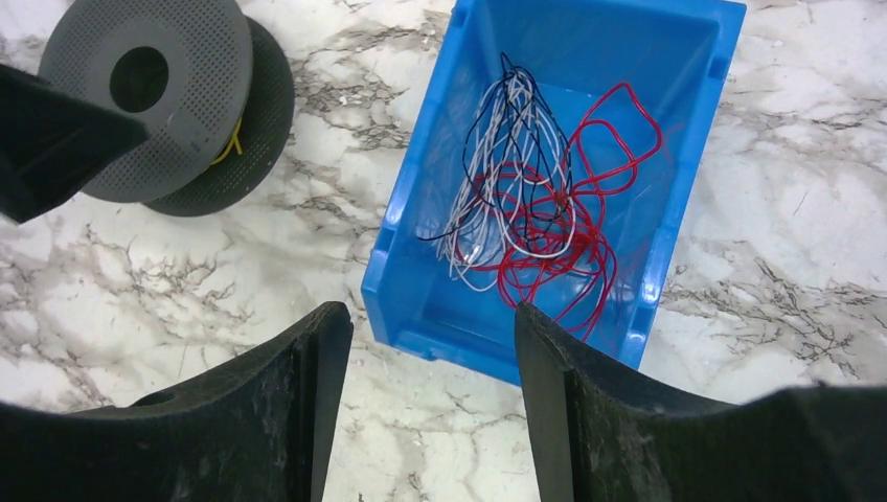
Question: If the gripper moved sideways into the grey perforated spool near column 139, row 37, which side of the gripper, right or left, would trail behind the contact, as the camera sees it?
Options: right | left
Answer: right

Question: For a loop over y counting down from height-1 in top-left-origin pixel coordinates, which is reached first, the black perforated spool near column 229, row 180 or the grey perforated spool near column 139, row 37?
Options: the black perforated spool | the grey perforated spool
Answer: the black perforated spool

